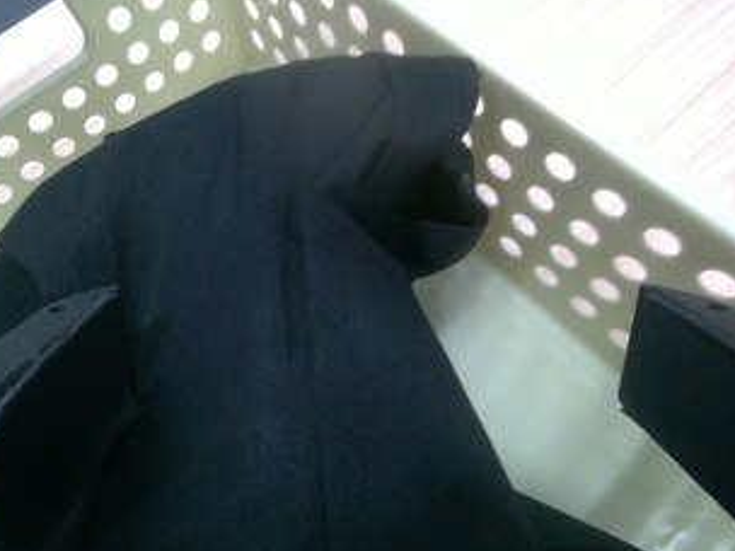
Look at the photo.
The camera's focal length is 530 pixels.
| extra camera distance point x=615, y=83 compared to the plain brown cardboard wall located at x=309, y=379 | no plain brown cardboard wall in view |
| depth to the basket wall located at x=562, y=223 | 0.154 metres |
